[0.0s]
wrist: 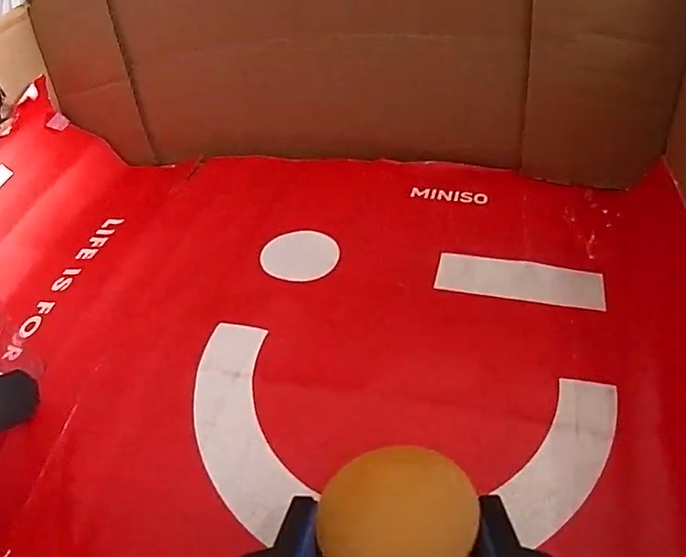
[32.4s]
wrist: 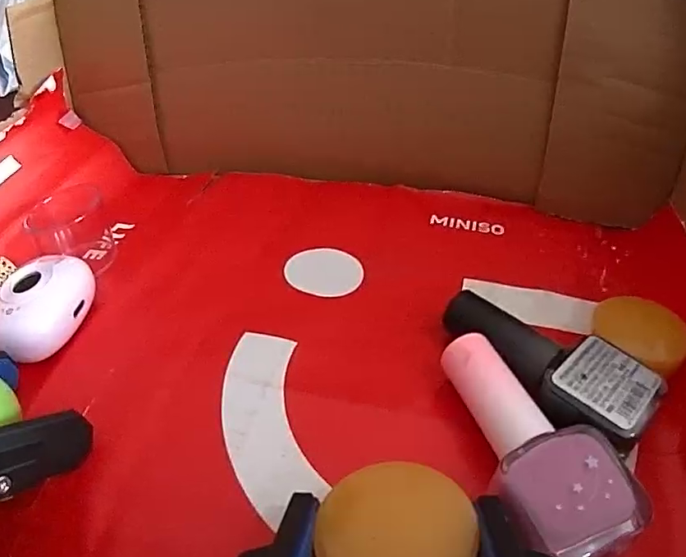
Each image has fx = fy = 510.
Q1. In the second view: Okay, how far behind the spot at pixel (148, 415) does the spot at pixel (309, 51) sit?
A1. The spot at pixel (309, 51) sits 8.1 cm further back.

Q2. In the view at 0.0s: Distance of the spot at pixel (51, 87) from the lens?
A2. I'd say 27.3 cm.

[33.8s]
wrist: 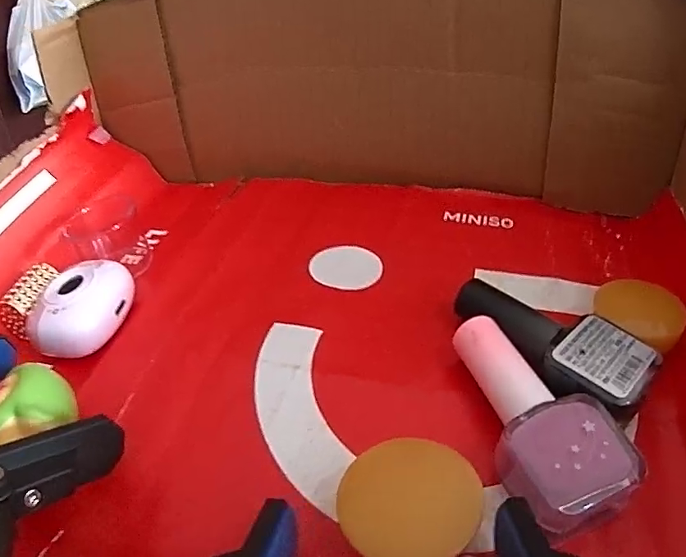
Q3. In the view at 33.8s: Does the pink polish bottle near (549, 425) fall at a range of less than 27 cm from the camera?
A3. yes

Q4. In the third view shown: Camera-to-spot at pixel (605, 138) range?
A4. I'd estimate 22.0 cm.

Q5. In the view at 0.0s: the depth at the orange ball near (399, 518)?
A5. Maybe 9.9 cm.

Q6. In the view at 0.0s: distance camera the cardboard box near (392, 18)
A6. It's roughly 20.2 cm from the lens.

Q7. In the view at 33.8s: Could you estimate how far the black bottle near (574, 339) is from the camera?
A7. Roughly 15.0 cm.

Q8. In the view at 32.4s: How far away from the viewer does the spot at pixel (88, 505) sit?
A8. Roughly 12.3 cm from the viewpoint.

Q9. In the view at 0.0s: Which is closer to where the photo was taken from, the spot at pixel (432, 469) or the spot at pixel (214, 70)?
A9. Closer: the spot at pixel (432, 469)

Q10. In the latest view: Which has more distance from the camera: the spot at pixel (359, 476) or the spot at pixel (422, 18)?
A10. I'd go with the spot at pixel (422, 18).

